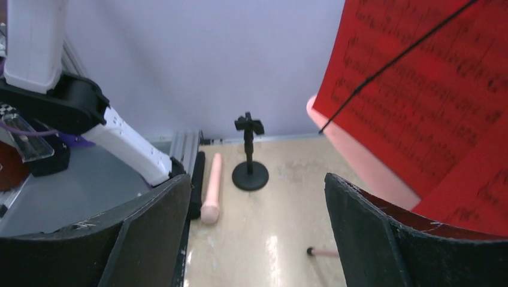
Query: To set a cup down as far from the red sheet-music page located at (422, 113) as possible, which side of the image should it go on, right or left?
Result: Left.
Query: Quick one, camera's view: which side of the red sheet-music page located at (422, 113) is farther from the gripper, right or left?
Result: Right.
